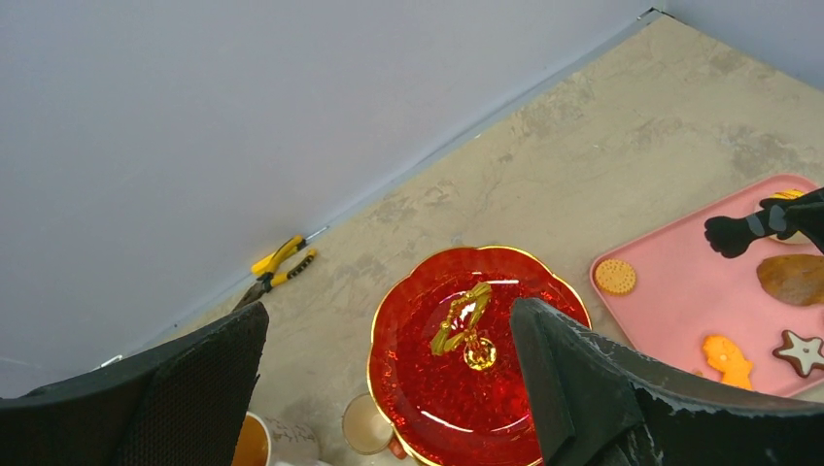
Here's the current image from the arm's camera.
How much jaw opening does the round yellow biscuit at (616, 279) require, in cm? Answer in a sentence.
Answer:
The real width of the round yellow biscuit at (616, 279) is roughly 5.0 cm.
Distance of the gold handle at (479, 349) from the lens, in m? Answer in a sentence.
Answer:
From where the picture was taken, the gold handle at (479, 349) is about 0.303 m away.
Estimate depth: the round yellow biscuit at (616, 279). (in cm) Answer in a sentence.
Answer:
In camera coordinates, the round yellow biscuit at (616, 279) has a depth of 52.1 cm.
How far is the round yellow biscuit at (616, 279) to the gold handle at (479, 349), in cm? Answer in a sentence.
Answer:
Going straight from the round yellow biscuit at (616, 279) to the gold handle at (479, 349) covers 30.0 cm.
